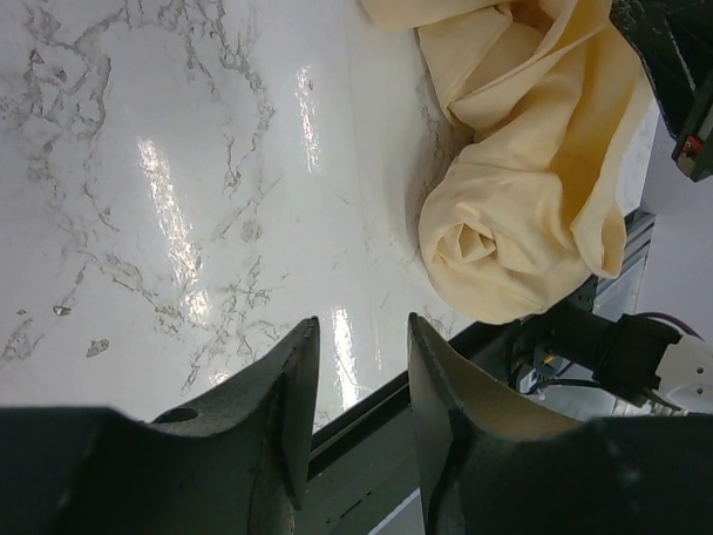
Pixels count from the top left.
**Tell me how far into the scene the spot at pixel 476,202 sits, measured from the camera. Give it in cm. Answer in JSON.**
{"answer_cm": 28.8}

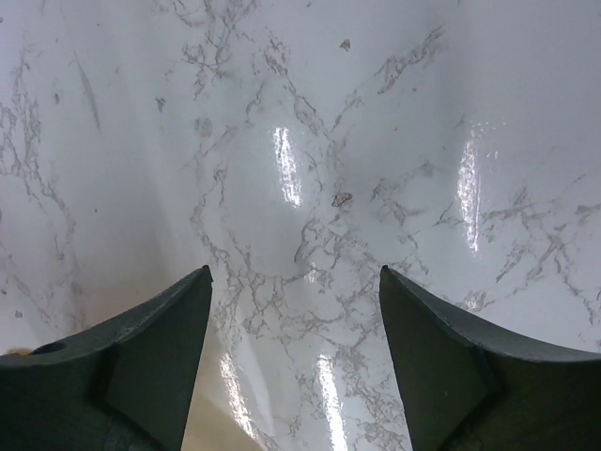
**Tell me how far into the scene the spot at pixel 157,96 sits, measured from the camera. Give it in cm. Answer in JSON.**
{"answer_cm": 22.8}

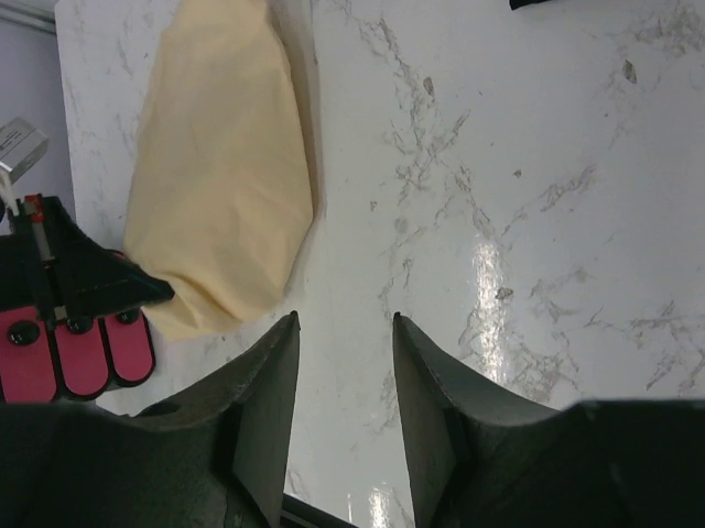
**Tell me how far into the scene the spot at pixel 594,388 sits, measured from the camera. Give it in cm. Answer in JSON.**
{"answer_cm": 26.9}

